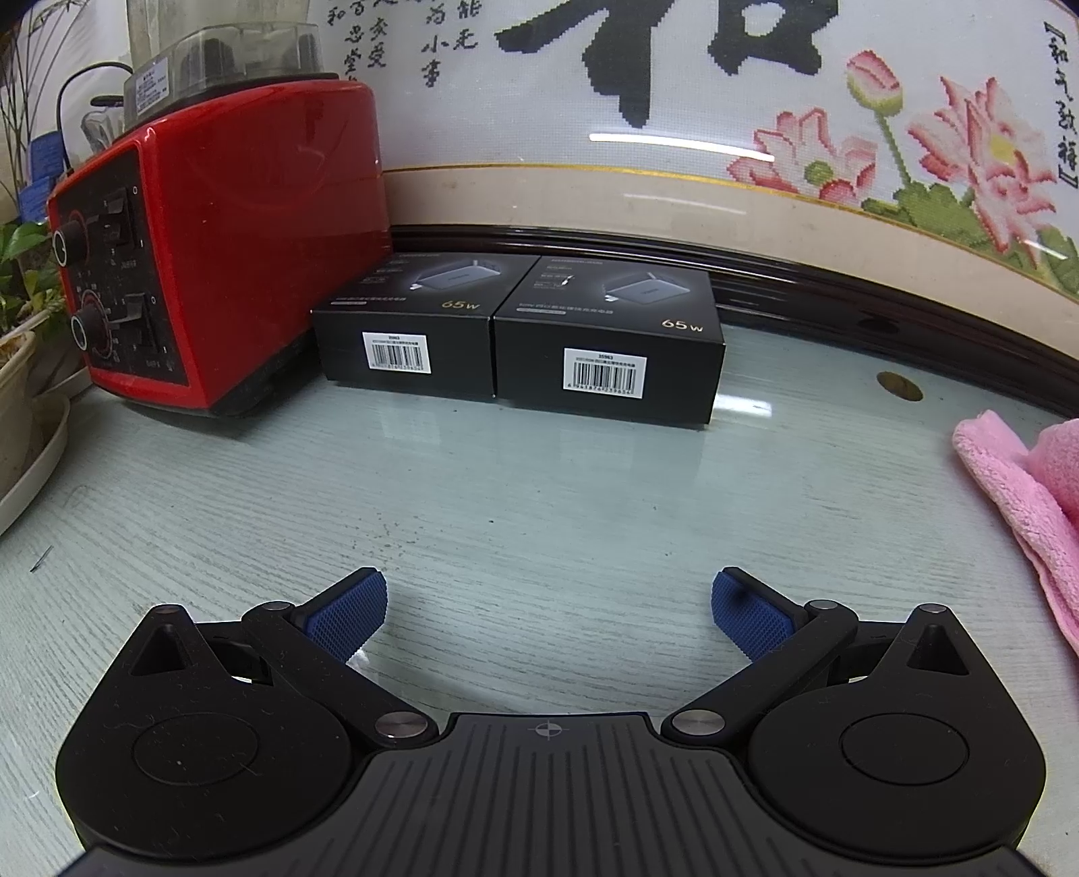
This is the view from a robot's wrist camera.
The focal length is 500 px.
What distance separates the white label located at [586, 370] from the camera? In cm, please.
22.3 cm

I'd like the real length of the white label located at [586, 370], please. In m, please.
0.036 m

